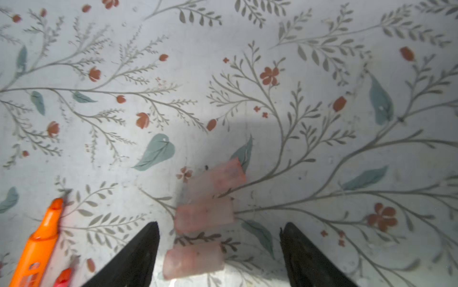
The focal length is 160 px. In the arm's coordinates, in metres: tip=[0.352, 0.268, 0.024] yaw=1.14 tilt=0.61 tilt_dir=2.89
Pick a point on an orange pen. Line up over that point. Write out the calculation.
Orange pen: at (37, 252)
Going straight down, the gripper lands at: (225, 225)
Error right in the picture: about -0.130 m
Error up in the picture: about -0.019 m
Picture right, in the arm's axes = (cos(yaw), sin(yaw)) = (cos(1.14), sin(1.14)) = (0.418, 0.909)
Picture up, in the arm's axes = (-sin(yaw), cos(yaw)) = (-0.909, 0.418)
Move = error right * picture right + error up * picture up = -0.130 * (0.418, 0.909) + (-0.019) * (-0.909, 0.418) = (-0.037, -0.126) m
Goal = tip + move = (0.352, 0.268) + (-0.037, -0.126) = (0.315, 0.142) m
Length of the move = sqrt((-0.037)^2 + (-0.126)^2) = 0.131 m
Lined up before the move (within 0.02 m)? 0.131 >= 0.02, so no
